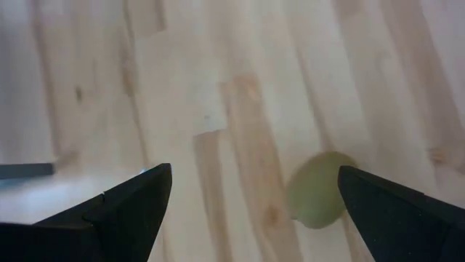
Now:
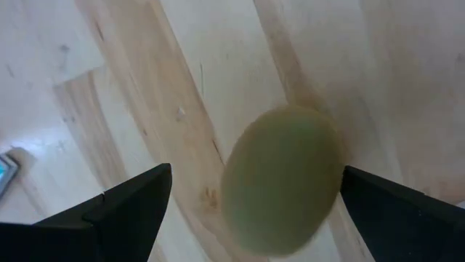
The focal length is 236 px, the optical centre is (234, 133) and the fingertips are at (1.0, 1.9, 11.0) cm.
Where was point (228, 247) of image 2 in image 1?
[278, 254]
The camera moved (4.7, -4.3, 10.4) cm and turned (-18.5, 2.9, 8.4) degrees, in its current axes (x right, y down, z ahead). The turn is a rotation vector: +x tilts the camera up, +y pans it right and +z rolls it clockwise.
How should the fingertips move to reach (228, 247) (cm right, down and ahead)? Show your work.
Same point in image 1: (278, 254)
Lens distortion: small
With the camera's turn undone = (278, 254) rotated by (18.5, -2.9, -8.4) degrees = (272, 163)
Shift in y = 163 - 247 = -84 px
Pixels from centre = 163 - 133 = 30 px
Depth = (focal length · move down - pixels from centre · move ahead) / shift = (236 · (-4.3) - 30 · 10.4) / (-84) = (-1014.8 - 312) / (-84) = -1326.8 / (-84) = 15.8 cm
Right of the camera = (x - centre x) · depth / focal length = (228 - 234) · 15.8 / 236 = -0.4 cm
Down from the camera = (y - centre y) · depth / focal length = (247 - 133) · 15.8 / 236 = 7.6 cm
From the fingertips = (right, down, depth) - fingertips = (-0.4, 7.6, 15.8) - (1.0, 1.9, 11.0) = (-1.4, 5.7, 4.8) cm
Is that point where the fingertips would close? no
